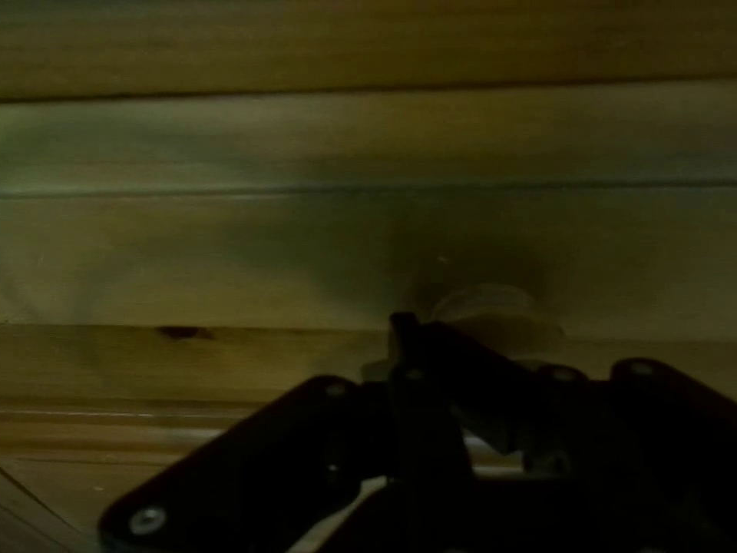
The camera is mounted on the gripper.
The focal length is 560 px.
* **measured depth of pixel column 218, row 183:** 0.143 meters
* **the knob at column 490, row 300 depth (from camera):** 0.161 meters
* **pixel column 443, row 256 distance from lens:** 0.158 meters
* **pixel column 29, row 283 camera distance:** 0.173 meters
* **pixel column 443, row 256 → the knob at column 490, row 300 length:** 0.019 meters
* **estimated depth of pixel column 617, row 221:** 0.148 meters
